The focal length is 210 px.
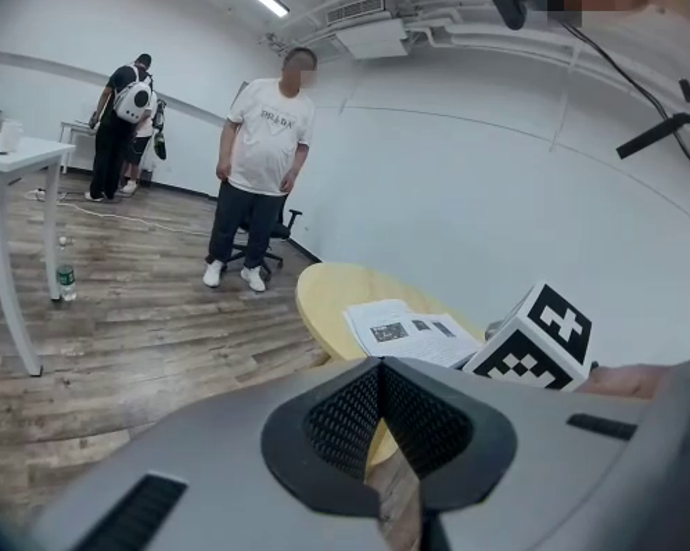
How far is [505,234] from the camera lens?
1388mm

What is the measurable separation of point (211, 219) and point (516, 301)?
11.876ft

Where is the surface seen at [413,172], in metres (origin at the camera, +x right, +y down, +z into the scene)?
(0.667, -1.038, 1.868)

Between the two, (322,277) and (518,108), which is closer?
(322,277)

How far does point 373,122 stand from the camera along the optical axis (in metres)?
2.136

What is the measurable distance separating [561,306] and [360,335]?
0.961 feet

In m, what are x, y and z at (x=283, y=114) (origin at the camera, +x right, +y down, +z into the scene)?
(-0.422, -0.997, 1.101)

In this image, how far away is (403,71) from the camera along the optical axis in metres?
1.839

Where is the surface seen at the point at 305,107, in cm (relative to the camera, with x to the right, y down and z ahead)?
(-30.5, -112.1, 117.2)

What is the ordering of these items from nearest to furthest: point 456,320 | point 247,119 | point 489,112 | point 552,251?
point 456,320 < point 247,119 < point 552,251 < point 489,112

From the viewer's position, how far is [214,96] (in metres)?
2.557

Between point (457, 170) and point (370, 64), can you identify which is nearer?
point (457, 170)

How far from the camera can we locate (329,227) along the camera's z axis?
2587 millimetres

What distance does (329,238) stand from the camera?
2.586 metres

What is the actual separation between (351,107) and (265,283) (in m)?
2.501

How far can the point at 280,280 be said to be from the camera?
2.000m

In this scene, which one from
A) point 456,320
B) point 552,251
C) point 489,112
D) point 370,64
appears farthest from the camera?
point 370,64

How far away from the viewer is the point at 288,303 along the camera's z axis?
5.562ft

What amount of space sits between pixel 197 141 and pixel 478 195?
4299 mm

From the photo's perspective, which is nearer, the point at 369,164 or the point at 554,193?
the point at 554,193

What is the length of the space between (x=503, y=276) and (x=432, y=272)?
0.622 meters

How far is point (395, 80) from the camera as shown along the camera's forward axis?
1920 mm

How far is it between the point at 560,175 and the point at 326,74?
373.2 cm
